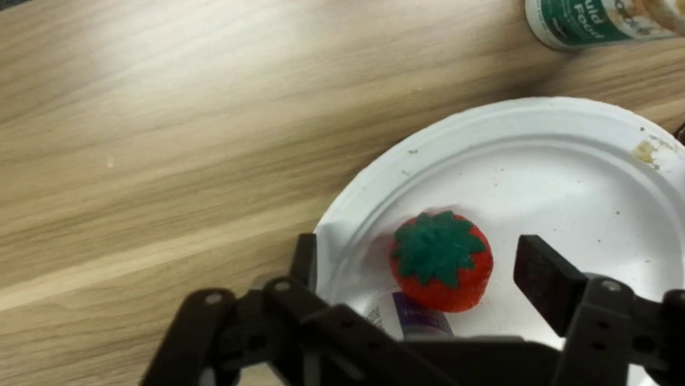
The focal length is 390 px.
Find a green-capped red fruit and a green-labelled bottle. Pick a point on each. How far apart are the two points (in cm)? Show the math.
Green-capped red fruit: pixel (441, 261), depth ≈ 16.4 cm
Green-labelled bottle: pixel (583, 23), depth ≈ 13.7 cm
Offset in the image plane ≈ 9.7 cm
Depth offset = 16.4 - 13.7 = 2.7 cm
Distance = √(offset in the image plane² + depth offset²) = √(9.7² + 2.7²) = 10.1 cm
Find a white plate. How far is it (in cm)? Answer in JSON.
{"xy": [578, 214], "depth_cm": 19.6}
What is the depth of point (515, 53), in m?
0.176
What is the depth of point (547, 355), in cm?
9.1
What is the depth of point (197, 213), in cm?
19.6
